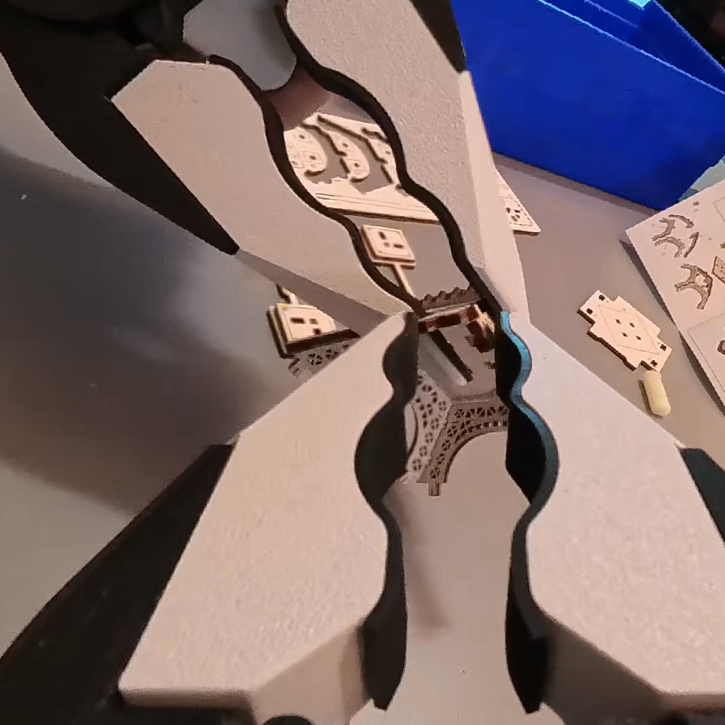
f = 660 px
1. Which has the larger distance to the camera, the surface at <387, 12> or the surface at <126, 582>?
The surface at <387, 12>
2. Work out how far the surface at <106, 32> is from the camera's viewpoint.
15 centimeters
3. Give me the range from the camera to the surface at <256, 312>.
27 centimeters
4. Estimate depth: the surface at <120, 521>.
19 centimeters
